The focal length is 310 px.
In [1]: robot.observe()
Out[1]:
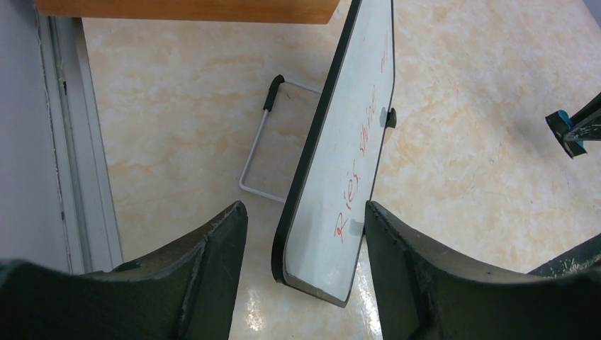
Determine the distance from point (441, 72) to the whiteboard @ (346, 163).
37 cm

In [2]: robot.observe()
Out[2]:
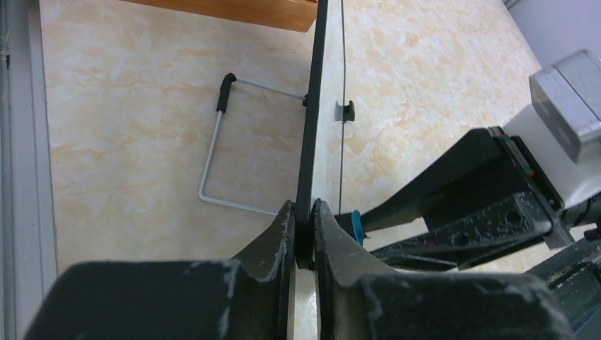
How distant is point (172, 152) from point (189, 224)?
7 cm

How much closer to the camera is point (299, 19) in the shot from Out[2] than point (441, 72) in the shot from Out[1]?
7 cm

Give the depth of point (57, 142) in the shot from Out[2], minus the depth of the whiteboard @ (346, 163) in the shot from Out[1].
4 cm

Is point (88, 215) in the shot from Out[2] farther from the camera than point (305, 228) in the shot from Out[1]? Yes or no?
yes

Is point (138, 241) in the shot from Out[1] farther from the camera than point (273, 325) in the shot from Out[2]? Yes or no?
yes

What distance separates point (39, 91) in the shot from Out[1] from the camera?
29 cm

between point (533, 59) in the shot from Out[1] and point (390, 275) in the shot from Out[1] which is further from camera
point (533, 59) in the shot from Out[1]

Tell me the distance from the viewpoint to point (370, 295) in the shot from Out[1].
34 cm

